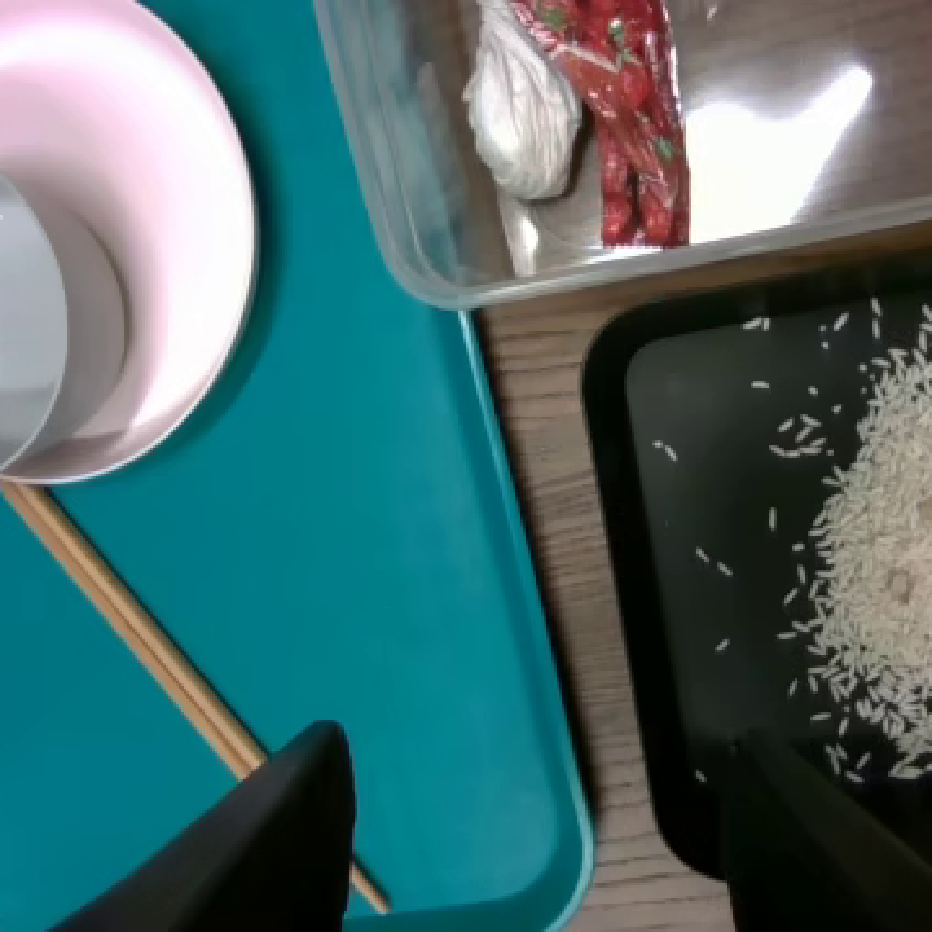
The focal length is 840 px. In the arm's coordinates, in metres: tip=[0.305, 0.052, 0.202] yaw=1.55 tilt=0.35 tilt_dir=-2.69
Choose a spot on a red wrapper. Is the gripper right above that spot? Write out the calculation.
Red wrapper: at (612, 78)
Where the gripper would land: (633, 496)
Gap right in the image: about -0.008 m
Gap up in the image: about 0.132 m
Image right, in the arm's axes = (cos(yaw), sin(yaw)) = (cos(1.55), sin(1.55)) = (0.021, 1.000)
Image up, in the arm's axes = (-sin(yaw), cos(yaw)) = (-1.000, 0.021)
Move = gap right * image right + gap up * image up = -0.008 * (0.021, 1.000) + 0.132 * (-1.000, 0.021) = (-0.132, -0.005) m
Goal = tip + move = (0.305, 0.052) + (-0.132, -0.005) = (0.173, 0.047) m
Length of the move = sqrt((-0.132)^2 + (-0.005)^2) = 0.132 m
Lined up (within 0.02 m)? 0.132 >= 0.02, so no
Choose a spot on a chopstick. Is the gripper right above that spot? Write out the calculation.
Chopstick: at (226, 736)
Where the gripper would land: (633, 496)
Gap right in the image: about -0.159 m
Gap up in the image: about -0.103 m
Image right, in the arm's axes = (cos(yaw), sin(yaw)) = (cos(1.55), sin(1.55)) = (0.021, 1.000)
Image up, in the arm's axes = (-sin(yaw), cos(yaw)) = (-1.000, 0.021)
Move = gap right * image right + gap up * image up = -0.159 * (0.021, 1.000) + (-0.103) * (-1.000, 0.021) = (0.100, -0.161) m
Goal = tip + move = (0.305, 0.052) + (0.100, -0.161) = (0.405, -0.109) m
Length of the move = sqrt(0.100^2 + (-0.161)^2) = 0.190 m
Lined up (within 0.02 m)? 0.190 >= 0.02, so no
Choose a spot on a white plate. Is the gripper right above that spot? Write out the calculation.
White plate: at (55, 81)
Where the gripper would land: (633, 496)
Gap right in the image: about -0.223 m
Gap up in the image: about 0.151 m
Image right, in the arm's axes = (cos(yaw), sin(yaw)) = (cos(1.55), sin(1.55)) = (0.021, 1.000)
Image up, in the arm's axes = (-sin(yaw), cos(yaw)) = (-1.000, 0.021)
Move = gap right * image right + gap up * image up = -0.223 * (0.021, 1.000) + 0.151 * (-1.000, 0.021) = (-0.156, -0.220) m
Goal = tip + move = (0.305, 0.052) + (-0.156, -0.220) = (0.149, -0.168) m
Length of the move = sqrt((-0.156)^2 + (-0.220)^2) = 0.270 m
Lined up (within 0.02 m)? 0.270 >= 0.02, so no
